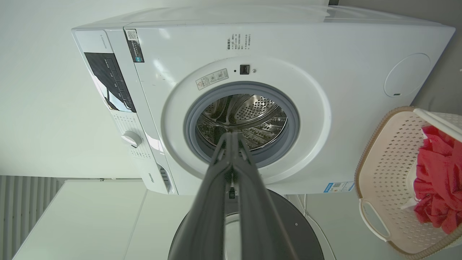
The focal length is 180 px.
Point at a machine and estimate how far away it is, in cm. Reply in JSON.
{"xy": [286, 74], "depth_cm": 42.4}
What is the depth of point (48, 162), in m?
1.669
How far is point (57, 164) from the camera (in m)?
1.691
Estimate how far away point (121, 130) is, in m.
0.528
